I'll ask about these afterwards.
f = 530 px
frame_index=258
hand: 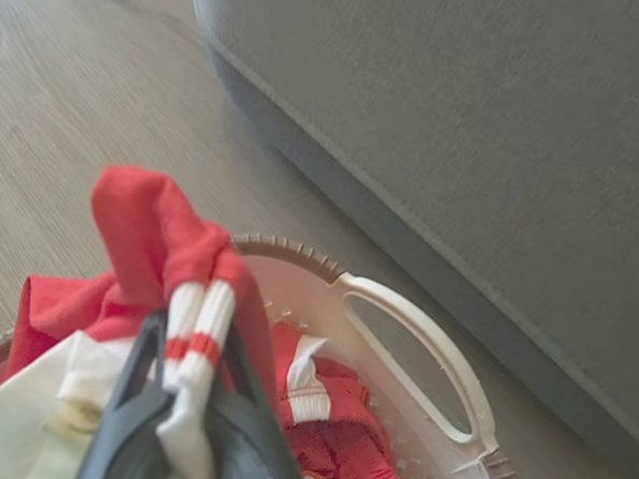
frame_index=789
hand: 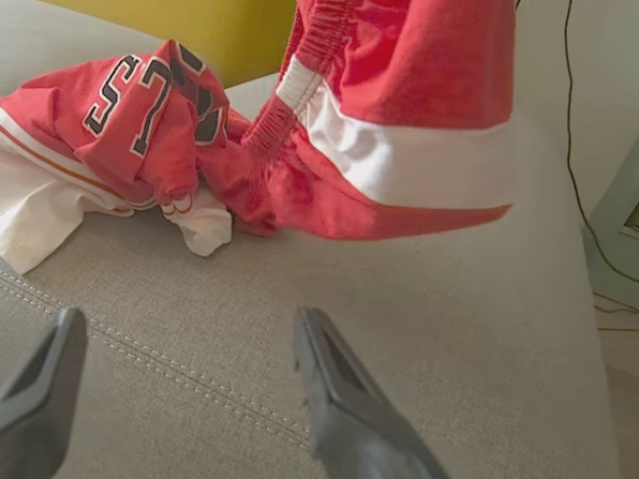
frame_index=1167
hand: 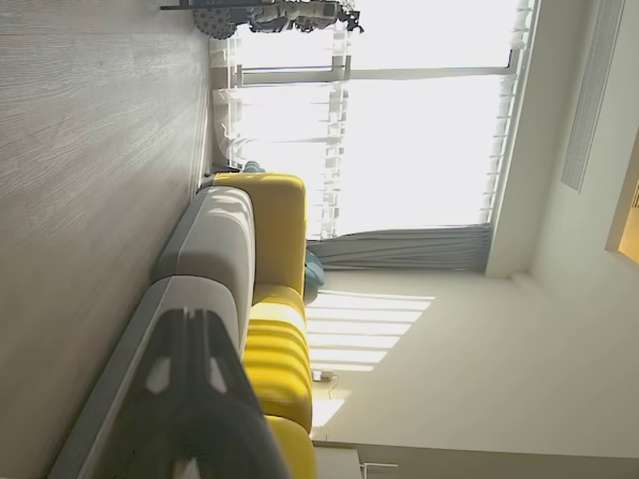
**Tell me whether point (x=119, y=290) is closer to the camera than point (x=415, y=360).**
Yes.

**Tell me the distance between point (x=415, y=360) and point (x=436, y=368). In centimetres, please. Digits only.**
12.6

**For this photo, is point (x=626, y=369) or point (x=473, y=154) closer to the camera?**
point (x=626, y=369)

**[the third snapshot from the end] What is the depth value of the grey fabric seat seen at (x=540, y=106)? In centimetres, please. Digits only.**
30.4

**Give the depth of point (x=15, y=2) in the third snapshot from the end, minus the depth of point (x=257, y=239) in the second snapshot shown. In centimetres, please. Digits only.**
17.1

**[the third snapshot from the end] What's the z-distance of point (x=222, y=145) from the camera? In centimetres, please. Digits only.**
53.5

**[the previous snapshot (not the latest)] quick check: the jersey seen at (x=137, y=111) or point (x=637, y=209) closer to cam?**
jersey seen at (x=137, y=111)

